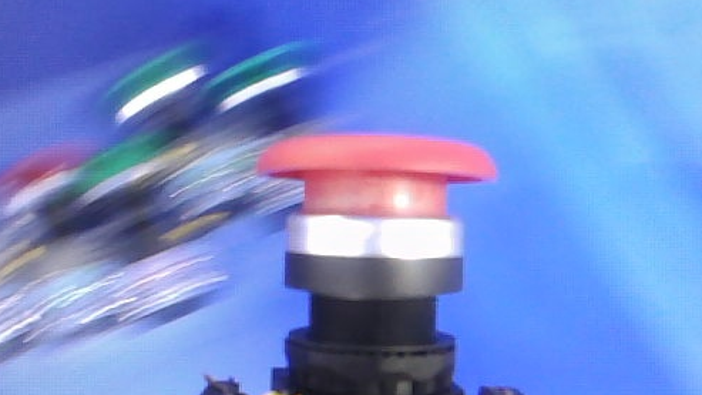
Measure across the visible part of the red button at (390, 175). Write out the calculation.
Physical size ≈ 3.5 cm
Opposite edges: (259, 171), (478, 179)
Apparent size = √((478 − 259)² + (179 − 171)²) = 219 px
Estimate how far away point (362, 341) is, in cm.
10.6
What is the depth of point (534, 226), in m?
0.25
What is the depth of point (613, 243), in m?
0.24
